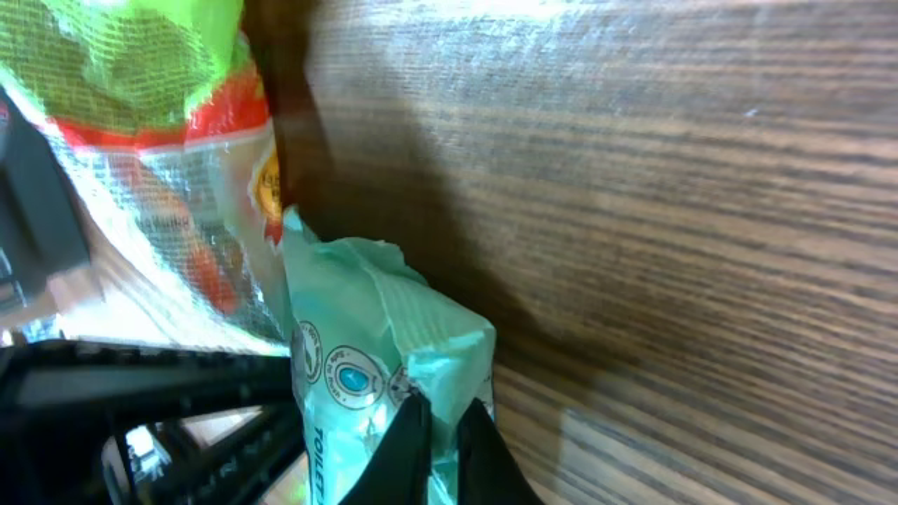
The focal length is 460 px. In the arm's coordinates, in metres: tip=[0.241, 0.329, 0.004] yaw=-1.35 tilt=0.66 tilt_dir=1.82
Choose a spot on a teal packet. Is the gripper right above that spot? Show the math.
Teal packet: at (390, 341)
Spot straight below the gripper: (491, 373)
Error right in the image ≈ -0.011 m
Error up in the image ≈ 0.017 m
Image right, in the arm's axes = (cos(yaw), sin(yaw)) = (cos(-1.35), sin(-1.35)) = (0.219, -0.976)
Image up, in the arm's axes = (-sin(yaw), cos(yaw)) = (0.976, 0.219)
Move = error right × image right + error up × image up = -0.011 × (0.219, -0.976) + 0.017 × (0.976, 0.219) = (0.014, 0.014) m
Target = tip + move = (0.241, 0.329) + (0.014, 0.014) = (0.255, 0.343) m
Distance to move = √(0.014² + 0.014²) = 0.01980 m
Lined up (within 0.02 m)? 0.01980 < 0.02, so yes
